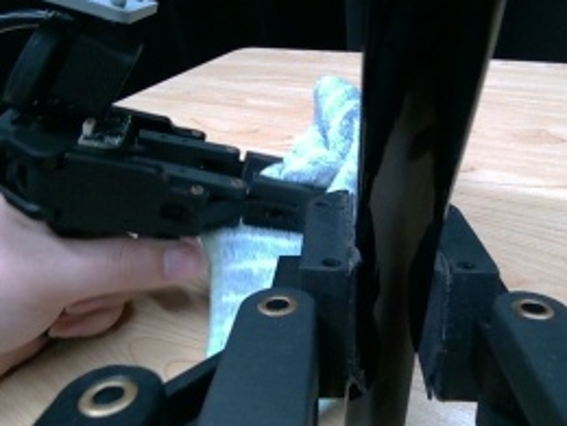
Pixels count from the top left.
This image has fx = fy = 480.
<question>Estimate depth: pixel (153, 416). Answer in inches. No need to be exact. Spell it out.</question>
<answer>Two inches.</answer>
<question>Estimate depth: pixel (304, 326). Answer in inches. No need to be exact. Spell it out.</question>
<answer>Three inches.</answer>
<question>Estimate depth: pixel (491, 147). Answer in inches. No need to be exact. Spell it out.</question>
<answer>Thirteen inches.</answer>
